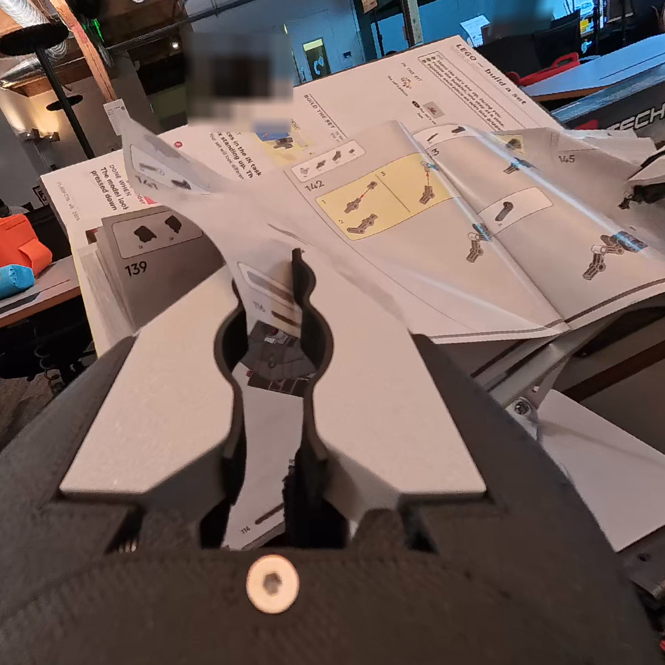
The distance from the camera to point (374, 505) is 6.8 cm.
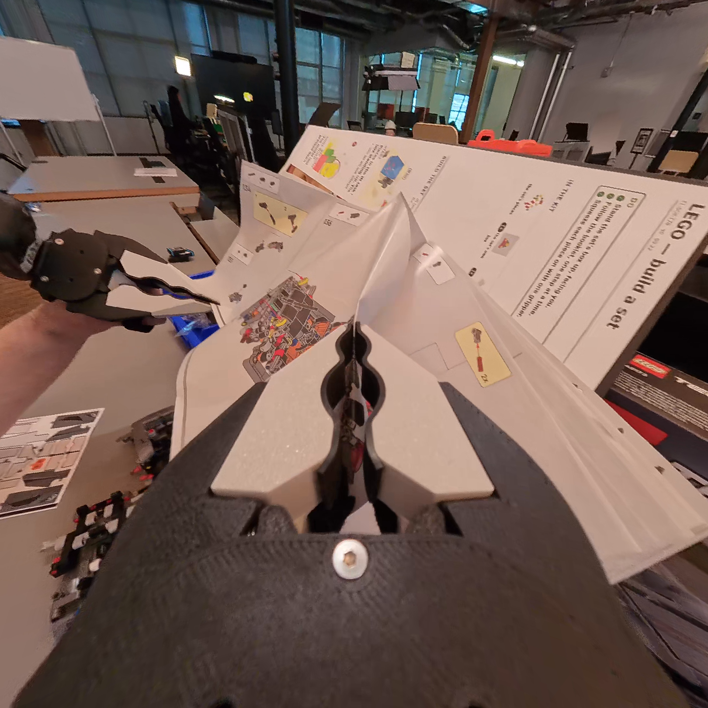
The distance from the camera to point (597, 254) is 21.8 cm.
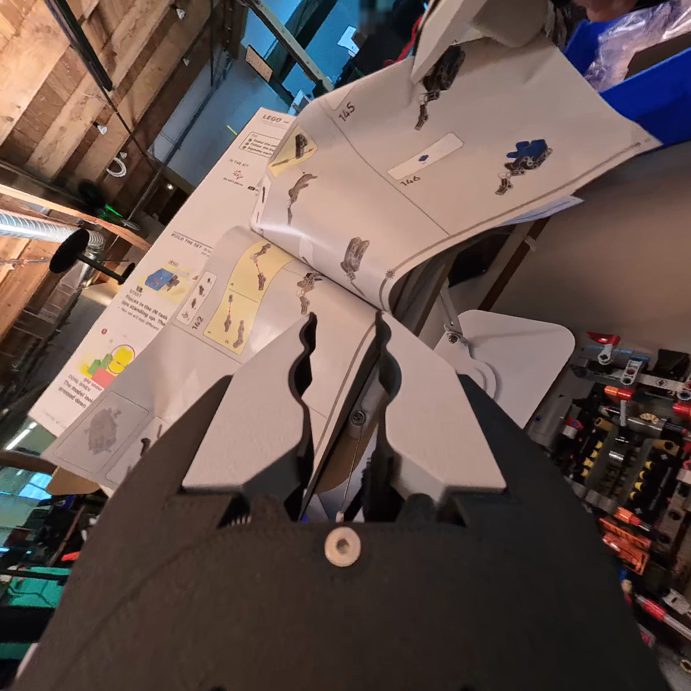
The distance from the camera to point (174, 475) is 6.4 cm.
